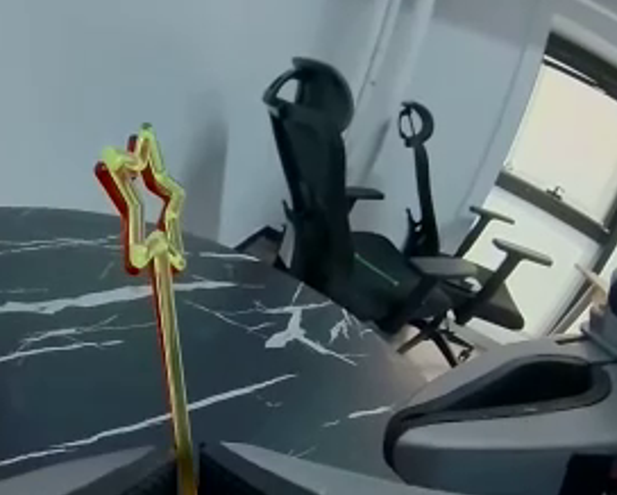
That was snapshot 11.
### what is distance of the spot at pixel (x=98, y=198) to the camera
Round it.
Its depth is about 0.74 metres.

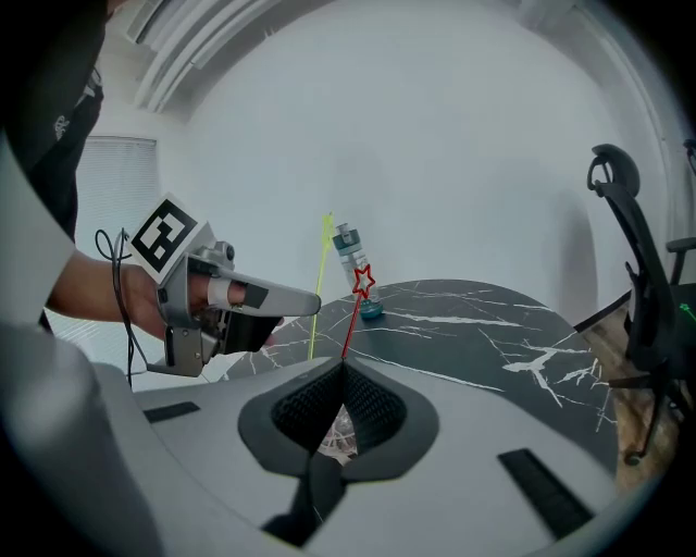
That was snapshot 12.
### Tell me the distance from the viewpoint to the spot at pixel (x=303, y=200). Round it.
Somewhere near 0.73 metres.

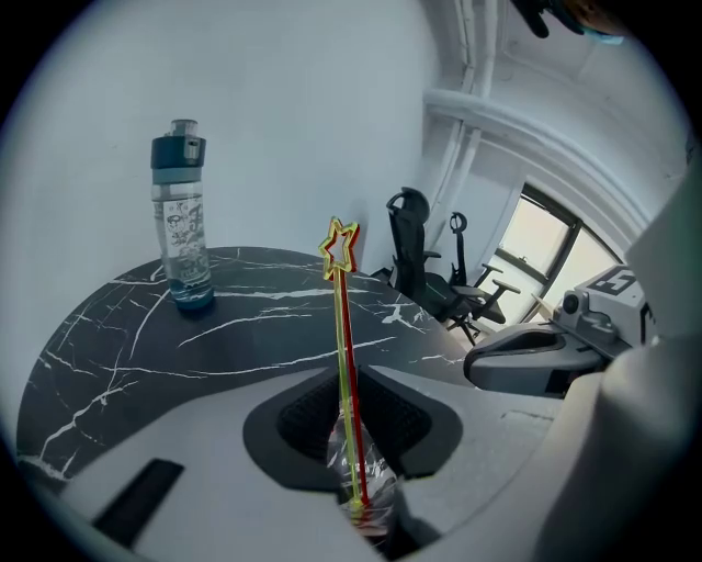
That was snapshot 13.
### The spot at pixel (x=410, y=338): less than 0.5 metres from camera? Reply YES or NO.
YES

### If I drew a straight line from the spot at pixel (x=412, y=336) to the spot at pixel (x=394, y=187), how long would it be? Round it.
~1.38 metres

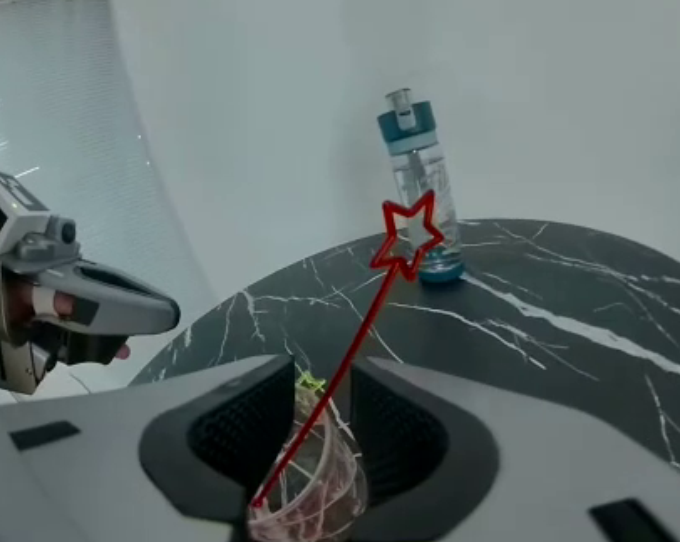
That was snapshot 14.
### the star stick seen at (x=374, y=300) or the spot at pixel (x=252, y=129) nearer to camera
The star stick seen at (x=374, y=300), by the look of it.

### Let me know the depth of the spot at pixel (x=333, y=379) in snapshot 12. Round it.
Looks like 0.09 metres.

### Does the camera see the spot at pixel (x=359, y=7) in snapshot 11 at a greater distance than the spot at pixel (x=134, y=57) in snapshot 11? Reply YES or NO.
YES

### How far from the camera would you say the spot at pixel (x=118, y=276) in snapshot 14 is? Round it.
Around 0.18 metres.

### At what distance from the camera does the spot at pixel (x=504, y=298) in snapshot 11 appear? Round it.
Somewhere near 1.56 metres.

